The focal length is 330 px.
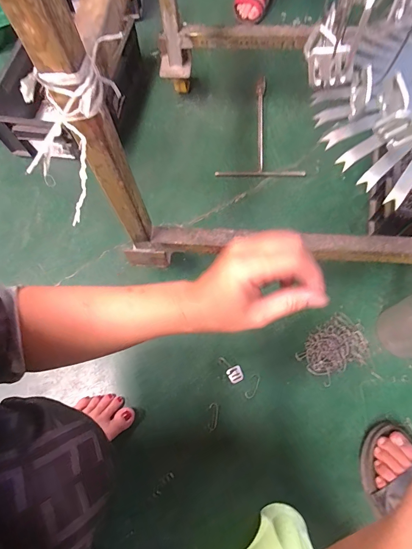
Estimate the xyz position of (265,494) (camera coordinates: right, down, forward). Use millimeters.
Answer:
(95, 350, 516)

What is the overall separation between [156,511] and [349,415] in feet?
1.15

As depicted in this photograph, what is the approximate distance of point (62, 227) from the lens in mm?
717

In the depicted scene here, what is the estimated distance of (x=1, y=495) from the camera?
0.21 m

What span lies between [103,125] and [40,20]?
3.67 inches

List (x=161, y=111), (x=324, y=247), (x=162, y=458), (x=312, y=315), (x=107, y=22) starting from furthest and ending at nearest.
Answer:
(x=161, y=111)
(x=312, y=315)
(x=162, y=458)
(x=324, y=247)
(x=107, y=22)

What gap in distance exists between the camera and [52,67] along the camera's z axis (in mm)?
239

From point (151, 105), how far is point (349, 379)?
77.8 centimetres

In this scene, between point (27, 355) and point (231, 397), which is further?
point (231, 397)

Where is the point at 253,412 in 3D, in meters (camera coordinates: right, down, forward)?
(0.083, 0.238, 0.563)

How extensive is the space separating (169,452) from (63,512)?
362 millimetres

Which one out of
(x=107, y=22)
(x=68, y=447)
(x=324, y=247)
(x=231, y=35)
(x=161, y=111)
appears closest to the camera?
(x=68, y=447)

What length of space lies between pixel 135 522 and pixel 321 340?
0.43 m

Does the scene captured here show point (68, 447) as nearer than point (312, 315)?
Yes

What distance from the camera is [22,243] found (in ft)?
2.30

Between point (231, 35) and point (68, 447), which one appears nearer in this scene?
point (68, 447)

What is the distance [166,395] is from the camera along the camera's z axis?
0.58m

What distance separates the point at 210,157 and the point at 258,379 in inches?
19.34

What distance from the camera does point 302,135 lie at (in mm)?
778

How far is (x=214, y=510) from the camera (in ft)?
1.70

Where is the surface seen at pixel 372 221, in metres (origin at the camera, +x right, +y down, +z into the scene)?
(0.342, -0.107, 0.673)

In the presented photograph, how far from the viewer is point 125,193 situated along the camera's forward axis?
0.38 m

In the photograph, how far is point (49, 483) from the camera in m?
0.22
